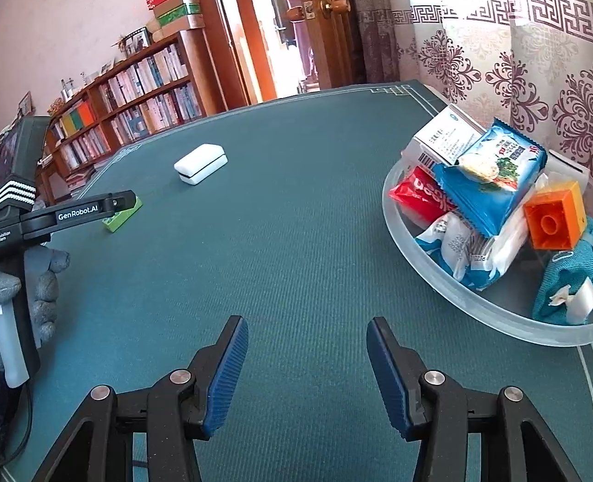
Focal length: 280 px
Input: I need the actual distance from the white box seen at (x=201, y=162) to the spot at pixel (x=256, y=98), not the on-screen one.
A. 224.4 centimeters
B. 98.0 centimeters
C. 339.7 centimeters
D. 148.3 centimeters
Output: D. 148.3 centimeters
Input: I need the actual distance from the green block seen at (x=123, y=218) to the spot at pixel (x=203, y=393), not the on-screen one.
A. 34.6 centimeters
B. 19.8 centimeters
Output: A. 34.6 centimeters
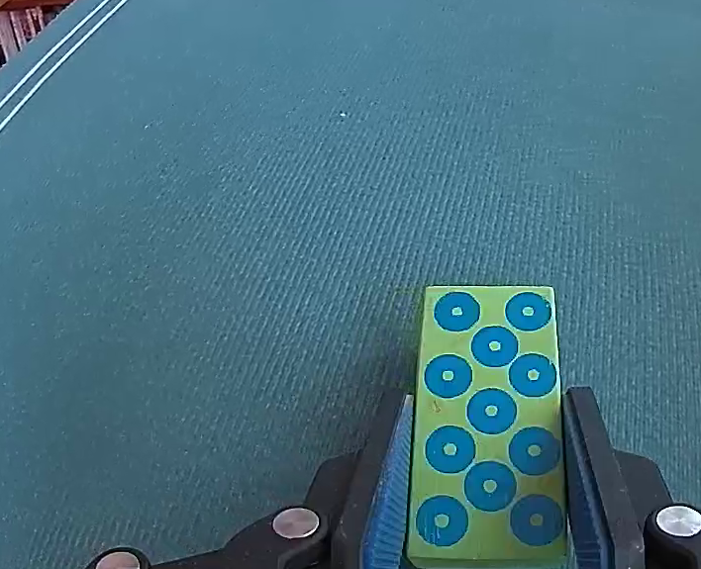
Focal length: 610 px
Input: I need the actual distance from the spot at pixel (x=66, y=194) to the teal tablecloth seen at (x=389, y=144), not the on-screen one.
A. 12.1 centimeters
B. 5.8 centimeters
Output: A. 12.1 centimeters
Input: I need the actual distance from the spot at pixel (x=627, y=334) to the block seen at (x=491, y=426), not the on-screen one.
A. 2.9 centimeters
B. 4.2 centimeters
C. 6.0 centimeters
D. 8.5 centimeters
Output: C. 6.0 centimeters
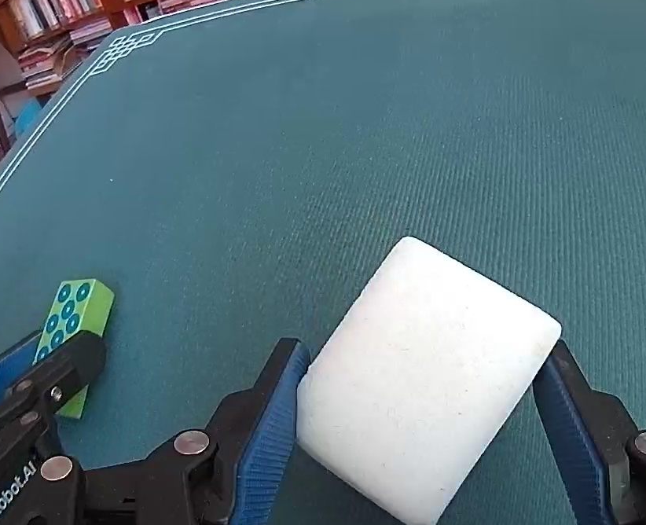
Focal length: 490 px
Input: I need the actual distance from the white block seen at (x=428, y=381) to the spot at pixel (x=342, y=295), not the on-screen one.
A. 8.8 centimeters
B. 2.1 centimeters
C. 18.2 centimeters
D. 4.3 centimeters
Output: A. 8.8 centimeters
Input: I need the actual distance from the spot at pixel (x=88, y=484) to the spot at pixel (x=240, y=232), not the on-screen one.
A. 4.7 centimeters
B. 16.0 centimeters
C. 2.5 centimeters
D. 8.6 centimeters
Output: B. 16.0 centimeters
